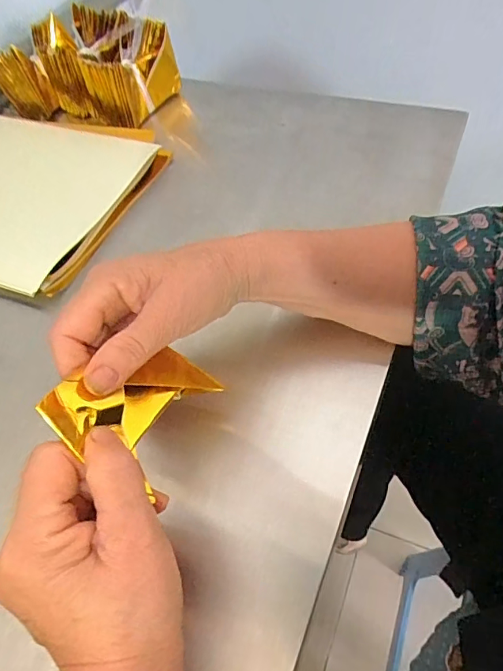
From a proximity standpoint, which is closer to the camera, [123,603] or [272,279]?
[123,603]

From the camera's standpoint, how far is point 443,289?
301 mm

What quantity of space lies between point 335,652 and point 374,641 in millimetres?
81

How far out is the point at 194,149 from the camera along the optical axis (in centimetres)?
53.5

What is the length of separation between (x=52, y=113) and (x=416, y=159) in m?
0.45

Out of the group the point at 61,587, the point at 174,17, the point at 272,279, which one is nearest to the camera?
the point at 61,587

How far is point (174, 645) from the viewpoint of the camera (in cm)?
20.0

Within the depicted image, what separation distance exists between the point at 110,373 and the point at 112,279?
53 millimetres

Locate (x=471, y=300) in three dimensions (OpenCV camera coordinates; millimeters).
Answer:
(148, -24, 300)

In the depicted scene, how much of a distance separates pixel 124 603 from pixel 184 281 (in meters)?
0.16

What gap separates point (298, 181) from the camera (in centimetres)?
46.4

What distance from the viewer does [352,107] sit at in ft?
1.65

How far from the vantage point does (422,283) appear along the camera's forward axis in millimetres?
302

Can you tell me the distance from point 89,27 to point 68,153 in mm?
156

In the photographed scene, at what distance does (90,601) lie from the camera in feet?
0.62

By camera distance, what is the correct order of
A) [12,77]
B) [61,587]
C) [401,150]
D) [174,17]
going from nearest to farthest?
[61,587] < [401,150] < [12,77] < [174,17]

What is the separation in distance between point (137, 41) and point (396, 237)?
41.6 centimetres

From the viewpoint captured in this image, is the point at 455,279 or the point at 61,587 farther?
the point at 455,279

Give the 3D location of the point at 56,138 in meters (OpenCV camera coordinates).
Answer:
(-0.224, -0.228, 0.558)

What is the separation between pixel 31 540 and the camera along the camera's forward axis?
0.20 metres

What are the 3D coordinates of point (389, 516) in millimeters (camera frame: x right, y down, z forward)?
(293, 381, 936)

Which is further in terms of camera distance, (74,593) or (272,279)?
(272,279)

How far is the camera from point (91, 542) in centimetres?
20.6
